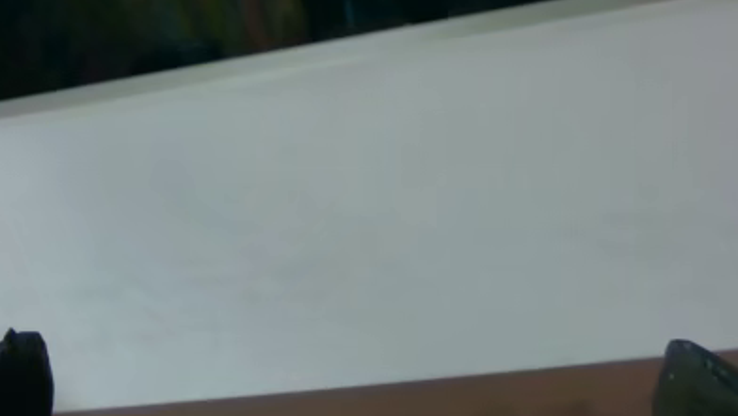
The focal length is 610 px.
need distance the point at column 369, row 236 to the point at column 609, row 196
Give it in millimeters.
245 mm.
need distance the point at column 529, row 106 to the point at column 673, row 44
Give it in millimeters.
144 mm.
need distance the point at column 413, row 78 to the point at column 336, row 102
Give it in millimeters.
82 mm.
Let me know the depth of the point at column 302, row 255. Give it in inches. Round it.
26 in.
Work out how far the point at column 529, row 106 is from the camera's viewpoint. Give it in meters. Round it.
0.60 m.
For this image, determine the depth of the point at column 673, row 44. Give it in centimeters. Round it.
58 cm.
